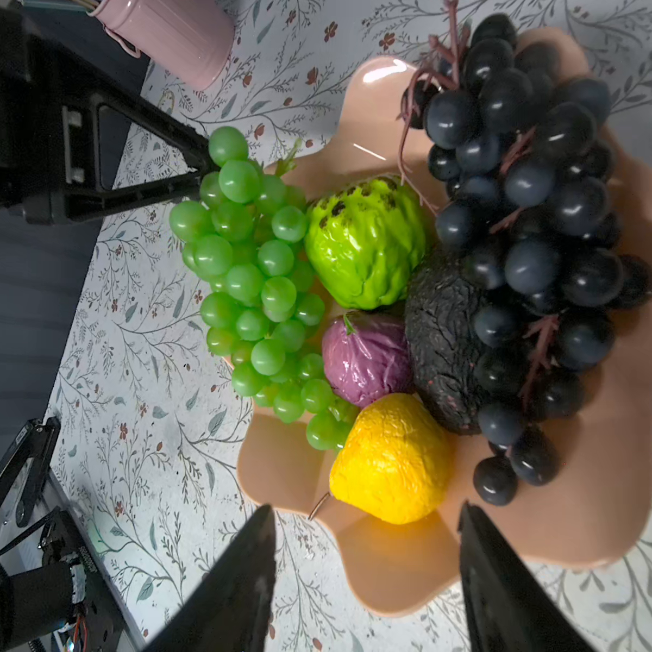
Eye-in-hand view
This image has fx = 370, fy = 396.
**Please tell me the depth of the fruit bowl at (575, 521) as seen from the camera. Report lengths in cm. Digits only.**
12.5

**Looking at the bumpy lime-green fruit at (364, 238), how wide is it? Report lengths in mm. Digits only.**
60

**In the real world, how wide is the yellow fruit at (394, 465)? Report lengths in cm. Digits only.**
4.8

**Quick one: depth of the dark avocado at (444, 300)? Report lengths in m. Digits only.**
0.167

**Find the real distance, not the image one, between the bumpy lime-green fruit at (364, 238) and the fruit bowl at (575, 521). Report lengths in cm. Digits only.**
13.3

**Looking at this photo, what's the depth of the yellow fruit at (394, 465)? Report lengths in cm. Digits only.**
15.7

